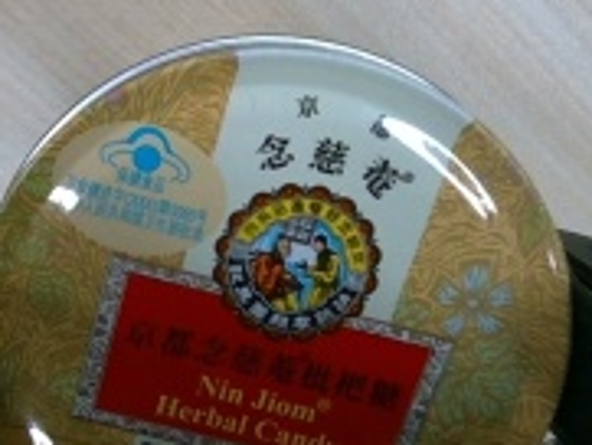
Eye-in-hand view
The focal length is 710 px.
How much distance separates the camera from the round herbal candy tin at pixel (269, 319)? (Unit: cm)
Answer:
About 7.0 cm.
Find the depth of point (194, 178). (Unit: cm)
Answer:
Point (194, 178) sits about 6.6 cm away.
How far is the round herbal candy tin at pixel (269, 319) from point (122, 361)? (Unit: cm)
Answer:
They're about 1.5 cm apart.
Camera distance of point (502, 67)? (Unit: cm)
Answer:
Close to 16.0 cm.
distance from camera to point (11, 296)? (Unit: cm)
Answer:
Around 6.7 cm.
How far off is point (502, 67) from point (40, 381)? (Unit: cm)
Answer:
Somewhere around 12.4 cm.
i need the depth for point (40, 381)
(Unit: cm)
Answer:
Roughly 6.9 cm.
